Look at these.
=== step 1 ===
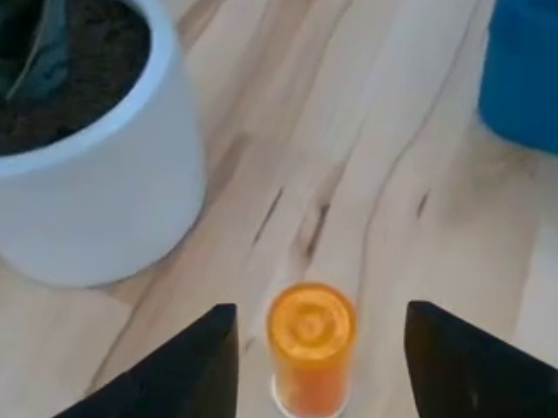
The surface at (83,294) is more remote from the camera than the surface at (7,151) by 4.8 centimeters.
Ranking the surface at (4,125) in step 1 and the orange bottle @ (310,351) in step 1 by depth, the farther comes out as the surface at (4,125) in step 1.
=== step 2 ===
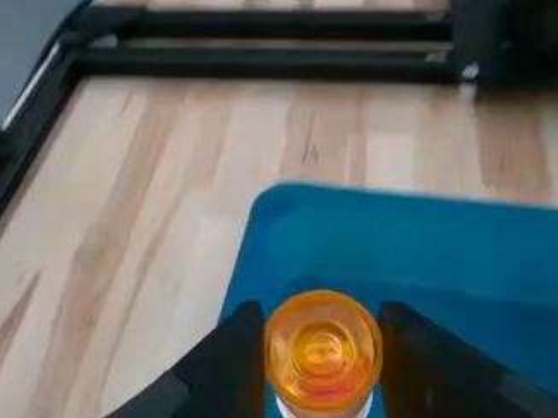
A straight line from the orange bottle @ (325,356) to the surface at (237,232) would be 24.9 centimeters long.
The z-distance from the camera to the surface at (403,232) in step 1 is 21.9 centimeters.
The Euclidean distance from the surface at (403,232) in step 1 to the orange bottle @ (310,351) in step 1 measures 9.7 centimeters.
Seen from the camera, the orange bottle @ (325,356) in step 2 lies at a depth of 9.5 centimeters.
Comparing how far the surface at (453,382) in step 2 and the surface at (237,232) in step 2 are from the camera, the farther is the surface at (237,232) in step 2.
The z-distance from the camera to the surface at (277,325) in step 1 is 13.9 centimeters.
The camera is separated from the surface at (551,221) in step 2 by 25.8 centimeters.
